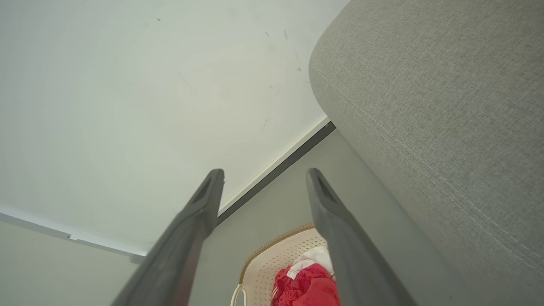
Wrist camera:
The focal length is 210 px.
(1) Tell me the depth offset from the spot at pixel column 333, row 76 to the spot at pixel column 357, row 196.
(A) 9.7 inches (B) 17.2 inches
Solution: A
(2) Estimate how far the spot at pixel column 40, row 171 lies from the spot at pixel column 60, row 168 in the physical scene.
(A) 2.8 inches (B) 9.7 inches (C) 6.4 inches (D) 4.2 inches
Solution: A
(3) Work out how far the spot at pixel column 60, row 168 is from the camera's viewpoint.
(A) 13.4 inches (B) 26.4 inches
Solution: B
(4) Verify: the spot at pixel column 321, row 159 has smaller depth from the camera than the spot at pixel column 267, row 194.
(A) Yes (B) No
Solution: A
